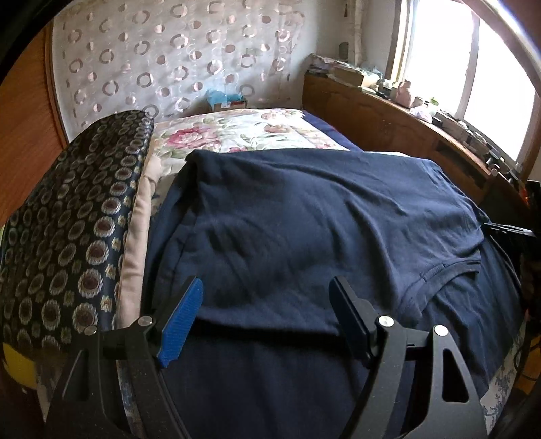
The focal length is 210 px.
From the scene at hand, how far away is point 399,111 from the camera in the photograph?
1040mm

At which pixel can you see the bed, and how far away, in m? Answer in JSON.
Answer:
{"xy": [236, 132], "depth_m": 0.971}

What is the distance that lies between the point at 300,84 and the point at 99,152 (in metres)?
2.209

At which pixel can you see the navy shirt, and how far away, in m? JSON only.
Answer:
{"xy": [287, 216], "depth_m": 0.200}

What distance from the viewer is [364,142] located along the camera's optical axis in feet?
4.679

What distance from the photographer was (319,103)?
1.734 meters

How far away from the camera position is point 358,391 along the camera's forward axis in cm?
9.9

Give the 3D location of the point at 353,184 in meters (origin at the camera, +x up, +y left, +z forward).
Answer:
(0.056, -0.115, 0.253)

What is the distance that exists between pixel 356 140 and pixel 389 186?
149.3 cm

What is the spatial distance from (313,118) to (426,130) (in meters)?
0.779

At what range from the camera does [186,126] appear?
1006mm

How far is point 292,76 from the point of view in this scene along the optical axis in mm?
1682

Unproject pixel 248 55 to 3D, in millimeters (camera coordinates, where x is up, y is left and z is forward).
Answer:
(1534, 148, 1388)

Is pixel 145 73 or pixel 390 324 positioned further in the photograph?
pixel 145 73

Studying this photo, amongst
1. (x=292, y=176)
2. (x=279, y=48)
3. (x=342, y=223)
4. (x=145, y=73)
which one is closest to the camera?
(x=342, y=223)

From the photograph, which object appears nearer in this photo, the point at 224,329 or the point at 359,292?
the point at 224,329

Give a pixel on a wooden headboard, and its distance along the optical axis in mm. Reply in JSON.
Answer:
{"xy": [399, 125], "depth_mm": 1088}

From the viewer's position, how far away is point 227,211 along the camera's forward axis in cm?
19.3

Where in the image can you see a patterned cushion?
(77, 216)

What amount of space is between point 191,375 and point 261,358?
0.049 meters

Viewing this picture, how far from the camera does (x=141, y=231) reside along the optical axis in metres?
0.171
